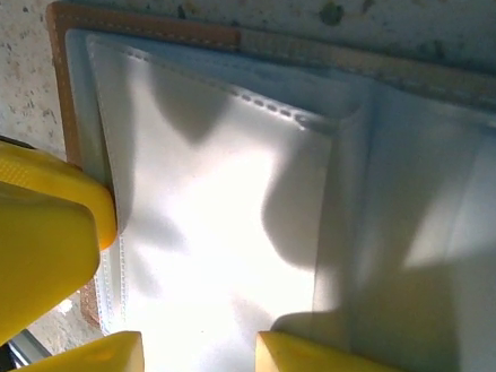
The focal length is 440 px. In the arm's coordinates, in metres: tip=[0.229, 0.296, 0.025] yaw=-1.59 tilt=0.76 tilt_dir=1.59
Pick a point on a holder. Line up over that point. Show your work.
Holder: pixel (215, 32)
Spot straight below the gripper: (236, 322)
Gap right in the picture ~ -0.009 m
Gap up in the picture ~ 0.062 m
Picture right, in the arm's axes = (cos(yaw), sin(yaw)) = (cos(-1.59), sin(-1.59)) = (-0.019, -1.000)
Picture up, in the arm's axes = (-sin(yaw), cos(yaw)) = (1.000, -0.019)
Move = gap right * picture right + gap up * picture up = -0.009 * (-0.019, -1.000) + 0.062 * (1.000, -0.019) = (0.062, 0.008) m
Target = tip + move = (0.229, 0.296) + (0.062, 0.008) = (0.291, 0.304) m
Distance to move = sqrt(0.062**2 + 0.008**2) = 0.063 m
Lined up before moving (within 0.02 m)? 0.063 >= 0.02, so no
